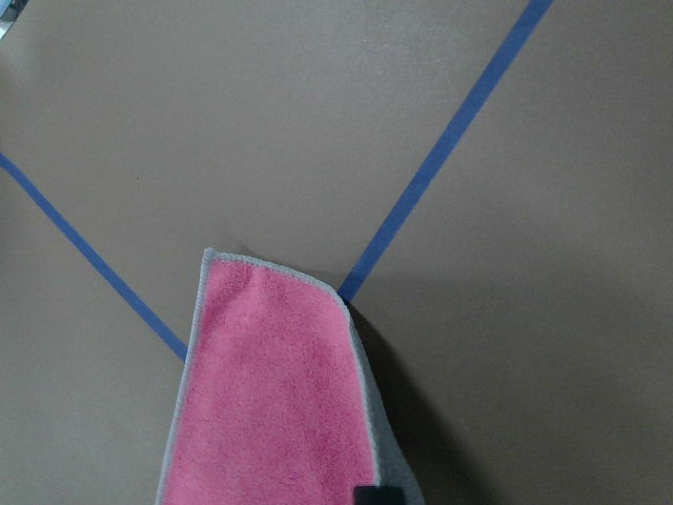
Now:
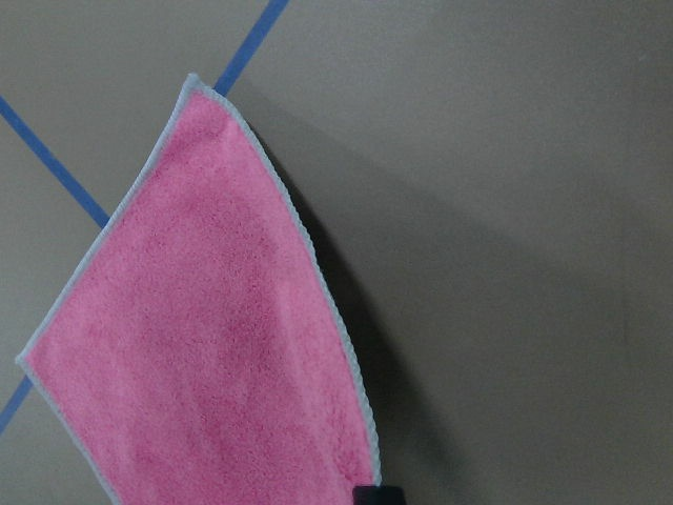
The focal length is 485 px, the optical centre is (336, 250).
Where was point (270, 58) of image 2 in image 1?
[406, 249]
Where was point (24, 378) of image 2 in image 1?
out of view
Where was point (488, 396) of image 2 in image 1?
out of view
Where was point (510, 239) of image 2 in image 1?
out of view
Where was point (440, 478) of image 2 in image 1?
out of view
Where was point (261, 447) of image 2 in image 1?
out of view
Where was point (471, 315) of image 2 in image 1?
out of view
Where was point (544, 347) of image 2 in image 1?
out of view
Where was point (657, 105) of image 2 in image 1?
out of view
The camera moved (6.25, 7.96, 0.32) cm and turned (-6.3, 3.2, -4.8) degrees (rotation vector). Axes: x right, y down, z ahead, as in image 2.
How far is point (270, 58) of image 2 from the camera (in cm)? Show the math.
Same point in image 1: (406, 249)
Lens distortion: small
Corrected for the turn = (406, 249) rotated by (6.3, -3.2, 4.8) degrees = (381, 200)
Parallax in y = 200 − 58 = 142 px
Pixels from centre = 200 − 250 = -50 px
Depth = (focal length × move down − pixels from centre × move ahead) ÷ parallax = (485 × 7.96 − (-50) × 0.32) ÷ 142 = (3860.6 − (-16)) ÷ 142 = 3876.6 ÷ 142 = 27.3 cm
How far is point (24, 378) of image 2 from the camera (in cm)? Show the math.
Same point in image 1: out of view, so can't triangulate
Depth by eye ≈ 34.8 cm
